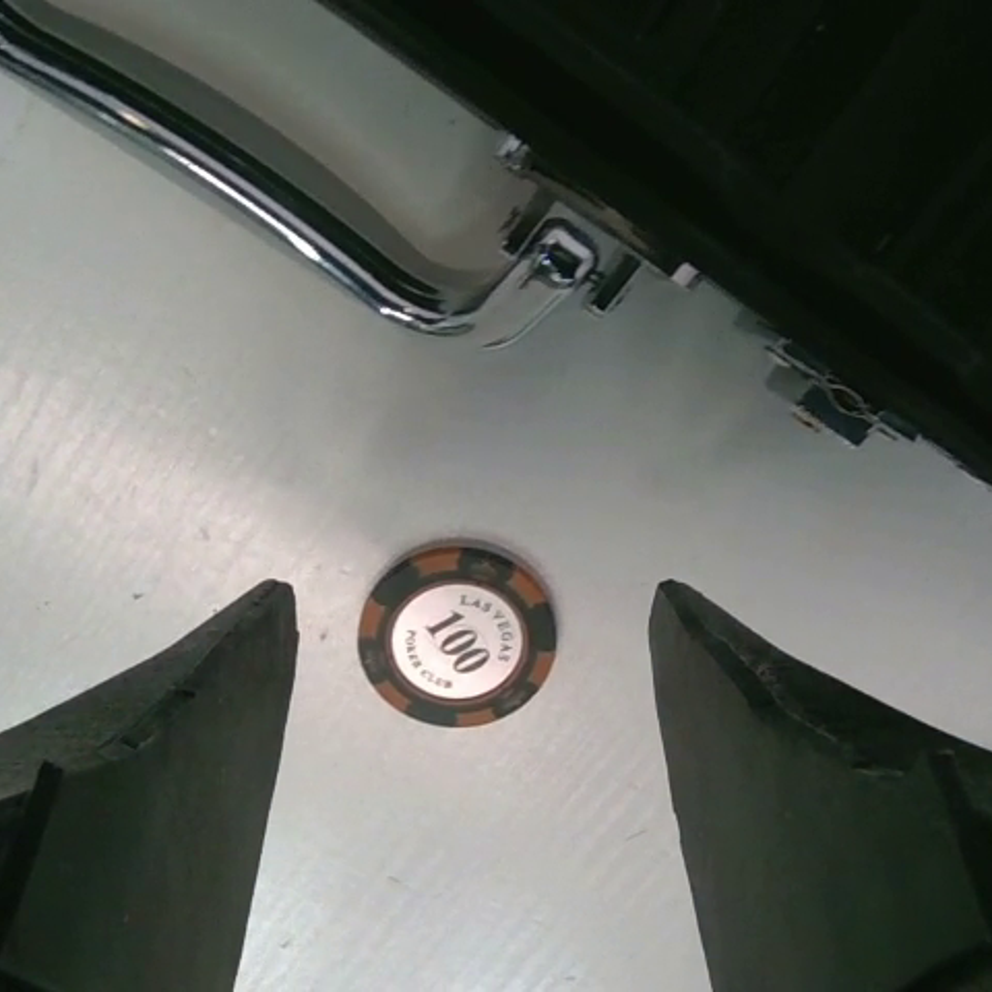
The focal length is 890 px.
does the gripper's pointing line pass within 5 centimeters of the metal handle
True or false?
false
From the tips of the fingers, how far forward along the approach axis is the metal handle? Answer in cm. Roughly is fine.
6 centimeters
